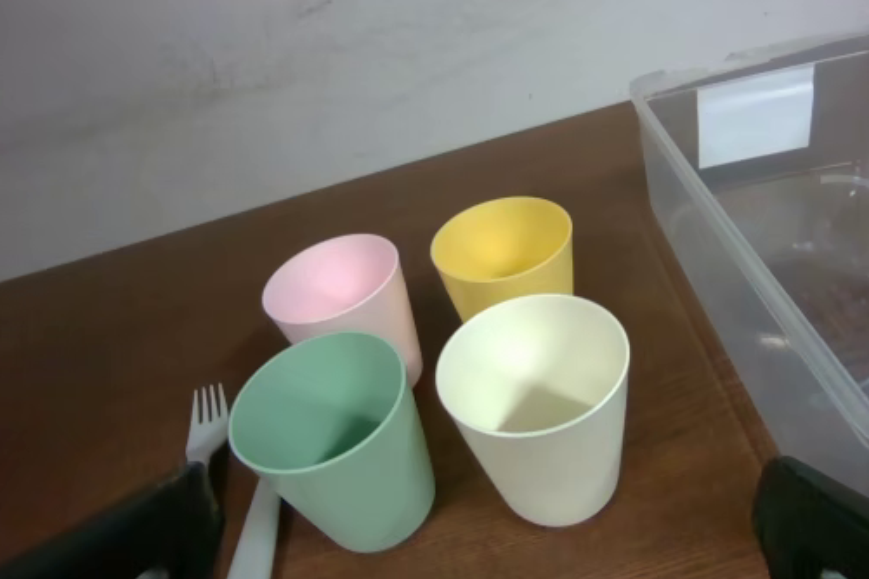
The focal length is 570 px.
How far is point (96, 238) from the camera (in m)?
0.595
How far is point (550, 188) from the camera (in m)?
0.504
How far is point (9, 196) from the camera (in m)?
0.555
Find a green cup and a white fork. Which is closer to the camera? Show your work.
Green cup: pixel (333, 437), depth ~ 29.3 cm
White fork: pixel (205, 423), depth ~ 35.2 cm
Depths: 29.3 < 35.2
Answer: green cup
